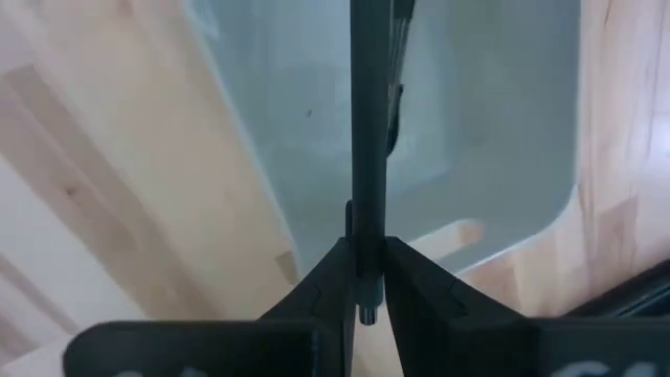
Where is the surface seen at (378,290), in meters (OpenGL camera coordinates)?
(0.013, -0.030, -0.101)

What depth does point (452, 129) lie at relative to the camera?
22.2cm

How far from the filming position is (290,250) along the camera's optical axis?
23.3cm

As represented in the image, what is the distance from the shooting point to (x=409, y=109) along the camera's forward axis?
212 mm

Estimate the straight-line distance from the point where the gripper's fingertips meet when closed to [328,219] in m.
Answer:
0.117

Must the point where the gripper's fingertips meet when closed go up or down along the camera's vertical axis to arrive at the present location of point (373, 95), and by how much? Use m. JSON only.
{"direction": "up", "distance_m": 0.042}

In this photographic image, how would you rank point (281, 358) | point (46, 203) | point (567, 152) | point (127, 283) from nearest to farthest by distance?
point (281, 358) → point (567, 152) → point (46, 203) → point (127, 283)

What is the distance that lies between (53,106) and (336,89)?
0.144 m

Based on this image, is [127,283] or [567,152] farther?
[127,283]

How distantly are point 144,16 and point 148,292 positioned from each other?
0.163 m

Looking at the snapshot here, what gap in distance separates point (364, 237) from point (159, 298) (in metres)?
0.187

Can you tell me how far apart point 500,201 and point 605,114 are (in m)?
0.154

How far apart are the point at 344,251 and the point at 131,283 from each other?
7.24 inches

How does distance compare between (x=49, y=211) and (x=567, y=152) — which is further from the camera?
(x=49, y=211)

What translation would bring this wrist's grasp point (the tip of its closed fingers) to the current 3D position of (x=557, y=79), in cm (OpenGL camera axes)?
(8.6, 6.7, -3.7)

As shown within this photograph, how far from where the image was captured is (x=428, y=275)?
3.01 inches

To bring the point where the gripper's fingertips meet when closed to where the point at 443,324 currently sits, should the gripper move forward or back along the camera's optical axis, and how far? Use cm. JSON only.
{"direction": "back", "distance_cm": 5.0}

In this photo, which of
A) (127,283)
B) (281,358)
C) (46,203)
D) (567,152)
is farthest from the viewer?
(127,283)

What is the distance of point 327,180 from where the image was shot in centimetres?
21.5

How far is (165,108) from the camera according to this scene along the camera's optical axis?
180 millimetres

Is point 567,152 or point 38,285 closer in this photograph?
point 567,152

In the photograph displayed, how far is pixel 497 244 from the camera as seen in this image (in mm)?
170

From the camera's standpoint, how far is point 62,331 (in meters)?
0.213

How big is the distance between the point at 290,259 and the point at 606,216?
0.960 ft

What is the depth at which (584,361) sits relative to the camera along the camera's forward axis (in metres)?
0.036

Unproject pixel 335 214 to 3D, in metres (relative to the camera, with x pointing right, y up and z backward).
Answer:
(0.000, -0.015, -0.226)

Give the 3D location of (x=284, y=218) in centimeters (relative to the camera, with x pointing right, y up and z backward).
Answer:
(-3.4, -1.8, -22.0)
